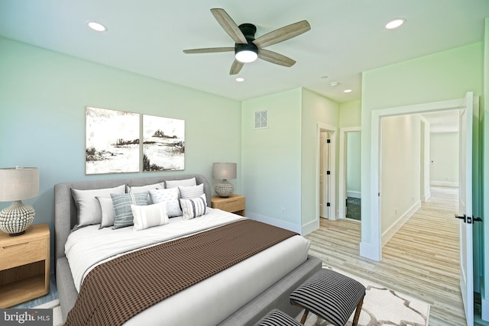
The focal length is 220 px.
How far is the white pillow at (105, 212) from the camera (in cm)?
260.0
